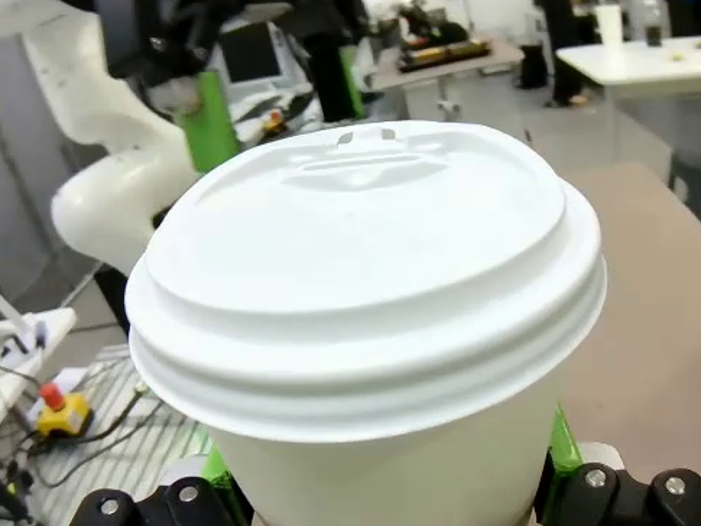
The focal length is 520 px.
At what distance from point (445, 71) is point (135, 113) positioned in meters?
1.374

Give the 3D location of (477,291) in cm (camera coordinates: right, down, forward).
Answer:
(1.6, 0.4, 6.7)

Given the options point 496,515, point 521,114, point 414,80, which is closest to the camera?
point 496,515

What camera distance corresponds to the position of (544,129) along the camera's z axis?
336.4 cm

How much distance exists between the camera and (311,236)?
8.2 cm

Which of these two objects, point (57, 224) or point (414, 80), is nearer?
point (57, 224)

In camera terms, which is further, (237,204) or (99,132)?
(99,132)

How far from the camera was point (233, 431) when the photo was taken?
70mm

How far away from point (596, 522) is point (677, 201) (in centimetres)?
72.8

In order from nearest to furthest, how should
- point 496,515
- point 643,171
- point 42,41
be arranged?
point 496,515 < point 42,41 < point 643,171

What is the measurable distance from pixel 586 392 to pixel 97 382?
866 mm

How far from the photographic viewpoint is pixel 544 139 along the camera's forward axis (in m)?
3.183

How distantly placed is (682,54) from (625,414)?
5.185ft

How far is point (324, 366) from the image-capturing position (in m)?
0.064

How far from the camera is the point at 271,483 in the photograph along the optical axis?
3.28 inches

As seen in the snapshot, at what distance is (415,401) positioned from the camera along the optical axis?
0.065 m

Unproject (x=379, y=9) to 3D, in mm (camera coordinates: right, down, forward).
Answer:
(116, -1056, 2023)

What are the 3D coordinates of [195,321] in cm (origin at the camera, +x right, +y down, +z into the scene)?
(-2.2, 0.8, 7.3)

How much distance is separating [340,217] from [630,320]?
0.502m

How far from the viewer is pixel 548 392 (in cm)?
8.1

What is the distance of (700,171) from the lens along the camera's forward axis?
1.732 meters

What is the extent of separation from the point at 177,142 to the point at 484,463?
2.411 ft
